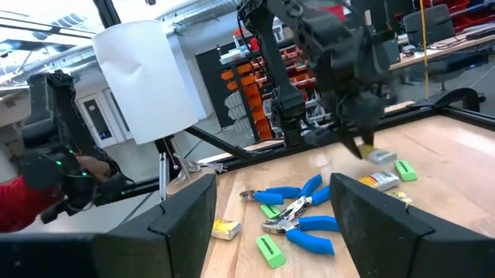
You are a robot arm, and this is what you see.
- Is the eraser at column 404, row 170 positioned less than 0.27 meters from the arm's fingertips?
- Nope
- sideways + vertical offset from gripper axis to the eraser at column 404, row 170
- 0.255 meters right, 0.140 meters down
